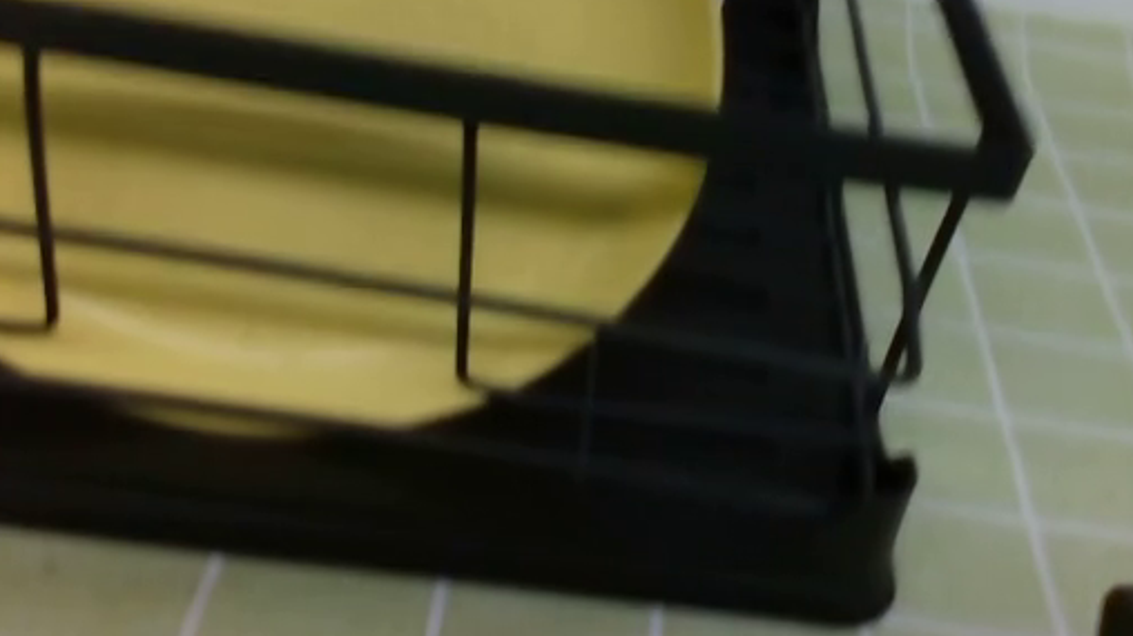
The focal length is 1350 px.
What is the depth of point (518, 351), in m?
0.345
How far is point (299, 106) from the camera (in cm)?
31.6
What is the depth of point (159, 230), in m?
0.326
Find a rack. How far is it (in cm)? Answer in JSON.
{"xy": [699, 460], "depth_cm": 35.3}
